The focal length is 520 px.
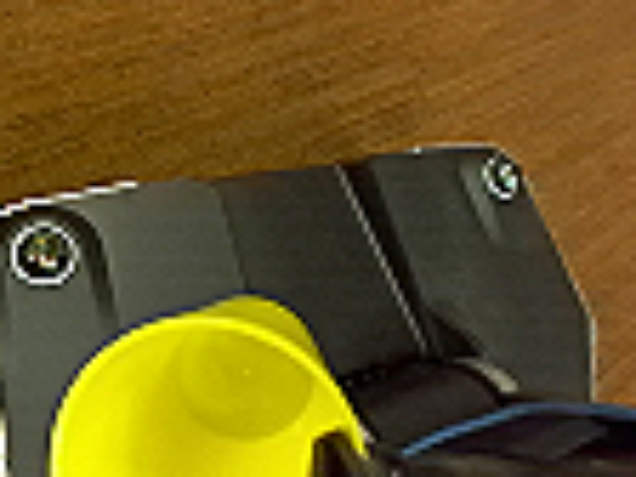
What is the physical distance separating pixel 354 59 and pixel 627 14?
2.423 feet

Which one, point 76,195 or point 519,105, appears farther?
point 519,105

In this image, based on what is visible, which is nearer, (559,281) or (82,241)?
(82,241)

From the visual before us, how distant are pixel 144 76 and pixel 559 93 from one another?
0.859m

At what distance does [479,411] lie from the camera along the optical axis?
45.1 cm

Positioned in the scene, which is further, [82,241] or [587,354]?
[587,354]

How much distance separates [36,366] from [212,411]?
28.2 centimetres

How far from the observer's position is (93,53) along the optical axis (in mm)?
775

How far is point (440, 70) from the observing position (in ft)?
3.398

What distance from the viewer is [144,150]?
79.1cm

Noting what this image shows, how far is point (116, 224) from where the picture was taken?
46.1 centimetres

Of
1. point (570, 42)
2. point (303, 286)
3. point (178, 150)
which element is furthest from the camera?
point (570, 42)

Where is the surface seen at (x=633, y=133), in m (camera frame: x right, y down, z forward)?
(0.694, -0.235, 1.227)

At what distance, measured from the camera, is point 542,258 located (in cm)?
67.6

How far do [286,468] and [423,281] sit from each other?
422mm

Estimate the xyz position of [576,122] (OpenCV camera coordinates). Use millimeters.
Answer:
(543, -248, 1159)

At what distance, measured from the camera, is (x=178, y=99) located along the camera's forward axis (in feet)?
2.705

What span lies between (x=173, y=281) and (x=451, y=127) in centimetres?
74.3

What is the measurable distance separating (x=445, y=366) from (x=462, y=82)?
0.712 meters

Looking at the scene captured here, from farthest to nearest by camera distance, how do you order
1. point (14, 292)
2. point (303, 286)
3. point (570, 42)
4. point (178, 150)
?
point (570, 42), point (178, 150), point (303, 286), point (14, 292)

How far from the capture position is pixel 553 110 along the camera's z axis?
1.138m

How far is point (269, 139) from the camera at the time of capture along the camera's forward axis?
2.899 ft

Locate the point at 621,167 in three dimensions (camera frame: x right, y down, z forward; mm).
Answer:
(653, -155, 1195)
